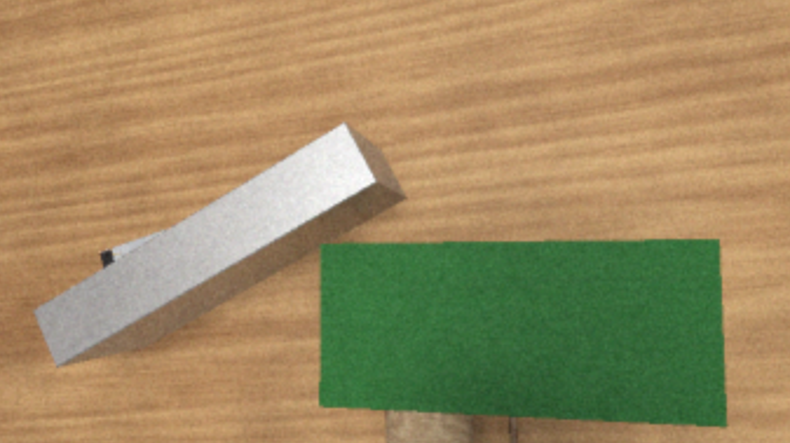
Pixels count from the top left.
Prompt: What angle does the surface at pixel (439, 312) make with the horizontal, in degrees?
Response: 0

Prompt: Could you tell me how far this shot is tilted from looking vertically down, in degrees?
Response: 12

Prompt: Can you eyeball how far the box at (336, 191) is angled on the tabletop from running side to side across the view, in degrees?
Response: 28

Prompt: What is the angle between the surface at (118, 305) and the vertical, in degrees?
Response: 90

